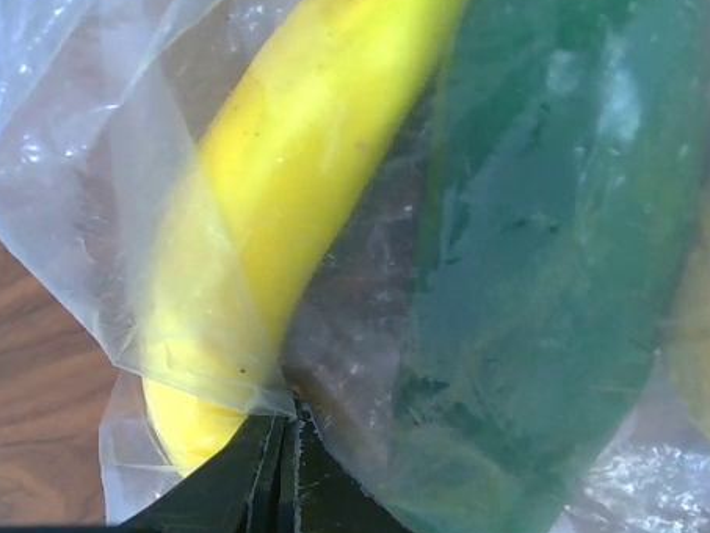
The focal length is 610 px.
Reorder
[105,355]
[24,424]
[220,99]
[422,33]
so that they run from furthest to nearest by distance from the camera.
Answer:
1. [24,424]
2. [105,355]
3. [220,99]
4. [422,33]

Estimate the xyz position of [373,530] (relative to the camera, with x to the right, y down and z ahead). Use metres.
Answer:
(0.002, 0.033, 0.074)

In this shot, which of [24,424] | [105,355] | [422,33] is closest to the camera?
[422,33]

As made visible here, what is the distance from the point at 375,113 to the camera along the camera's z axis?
0.131m

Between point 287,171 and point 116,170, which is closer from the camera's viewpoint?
point 287,171

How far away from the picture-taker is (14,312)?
0.184m

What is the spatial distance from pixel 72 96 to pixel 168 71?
25 millimetres

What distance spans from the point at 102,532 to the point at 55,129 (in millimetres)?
142

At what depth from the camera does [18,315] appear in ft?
0.605

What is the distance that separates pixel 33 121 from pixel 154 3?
44mm

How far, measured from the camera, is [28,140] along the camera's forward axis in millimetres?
152

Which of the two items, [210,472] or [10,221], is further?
[10,221]

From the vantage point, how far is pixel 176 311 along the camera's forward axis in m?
0.134

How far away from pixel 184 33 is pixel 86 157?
0.136 ft

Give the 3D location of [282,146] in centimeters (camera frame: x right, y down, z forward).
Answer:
(-1.5, -2.4, 12.7)

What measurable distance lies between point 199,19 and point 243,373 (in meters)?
0.080

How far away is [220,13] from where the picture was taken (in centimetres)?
13.7

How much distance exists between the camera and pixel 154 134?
0.149m

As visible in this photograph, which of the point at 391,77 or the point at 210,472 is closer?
the point at 210,472

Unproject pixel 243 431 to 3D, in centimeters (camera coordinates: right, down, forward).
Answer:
(-2.1, 3.1, 11.3)

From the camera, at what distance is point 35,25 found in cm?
13.8

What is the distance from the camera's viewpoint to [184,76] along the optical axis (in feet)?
0.473
